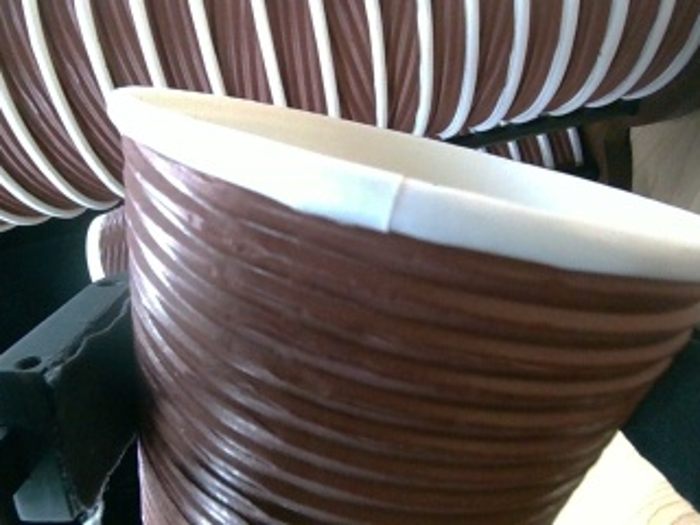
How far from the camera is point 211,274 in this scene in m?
0.05

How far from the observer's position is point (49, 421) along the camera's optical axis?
61mm

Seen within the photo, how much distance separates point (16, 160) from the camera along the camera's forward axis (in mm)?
136

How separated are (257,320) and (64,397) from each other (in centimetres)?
3.2

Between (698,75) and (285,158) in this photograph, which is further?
(698,75)

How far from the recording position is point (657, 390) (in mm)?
76

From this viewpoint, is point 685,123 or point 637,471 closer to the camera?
point 685,123

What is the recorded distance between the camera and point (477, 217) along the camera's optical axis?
0.140 ft

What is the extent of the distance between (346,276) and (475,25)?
0.11 metres

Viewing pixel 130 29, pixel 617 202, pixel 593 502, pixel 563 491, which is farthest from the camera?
pixel 593 502

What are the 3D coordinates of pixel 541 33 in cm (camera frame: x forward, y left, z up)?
(13.6, -5.4, 6.4)

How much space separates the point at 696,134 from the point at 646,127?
25 millimetres

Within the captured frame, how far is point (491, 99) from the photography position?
0.15 meters

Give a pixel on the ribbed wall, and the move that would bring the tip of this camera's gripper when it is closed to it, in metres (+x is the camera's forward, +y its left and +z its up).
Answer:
[392,372], offset (-0.063, -0.001, -0.005)

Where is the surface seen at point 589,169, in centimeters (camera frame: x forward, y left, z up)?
(21.3, -10.5, 4.1)

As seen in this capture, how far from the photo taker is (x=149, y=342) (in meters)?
0.06

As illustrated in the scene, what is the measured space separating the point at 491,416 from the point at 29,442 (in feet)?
0.20

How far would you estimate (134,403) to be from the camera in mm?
76
